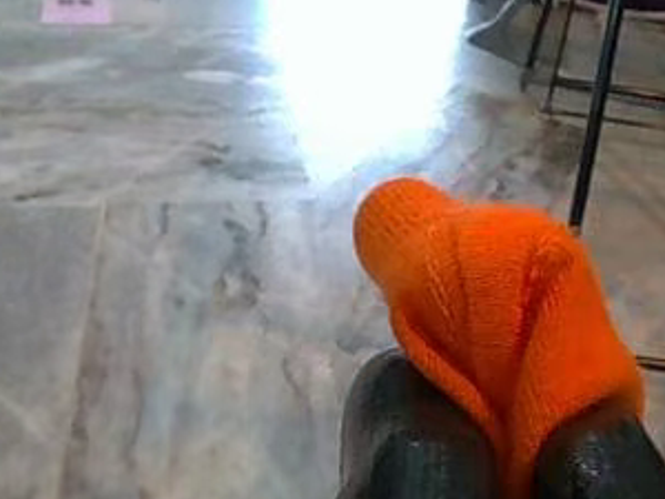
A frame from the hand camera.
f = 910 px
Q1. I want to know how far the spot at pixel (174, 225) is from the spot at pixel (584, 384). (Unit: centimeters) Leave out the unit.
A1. 124.6

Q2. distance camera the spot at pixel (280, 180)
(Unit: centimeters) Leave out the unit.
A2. 139.8

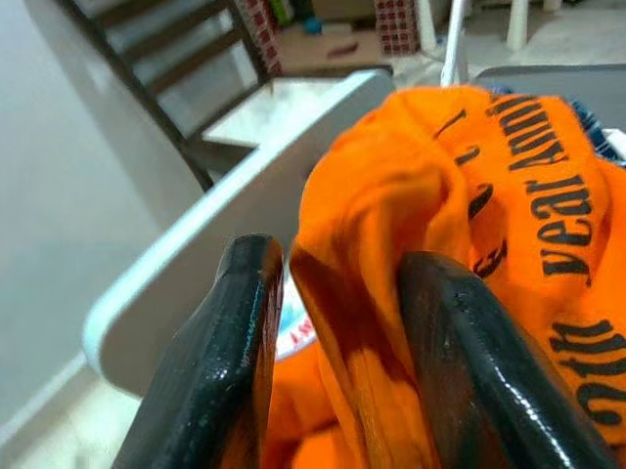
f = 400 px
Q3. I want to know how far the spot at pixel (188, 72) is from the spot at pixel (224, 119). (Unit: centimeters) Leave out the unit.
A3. 13.9

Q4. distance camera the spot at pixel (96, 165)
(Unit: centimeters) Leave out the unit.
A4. 93.3

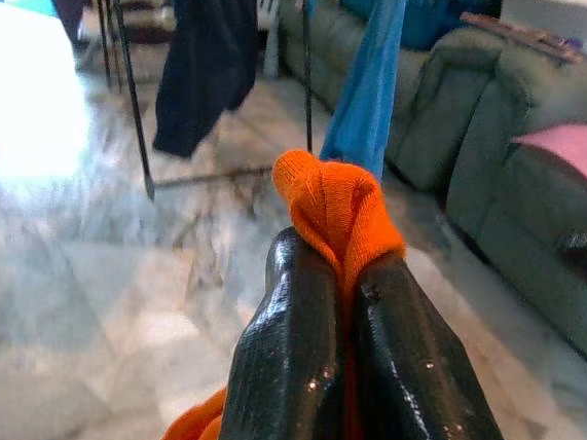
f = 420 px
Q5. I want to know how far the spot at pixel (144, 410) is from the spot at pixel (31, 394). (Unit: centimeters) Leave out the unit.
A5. 21.3

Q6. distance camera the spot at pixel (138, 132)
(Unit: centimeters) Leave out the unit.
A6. 117.7

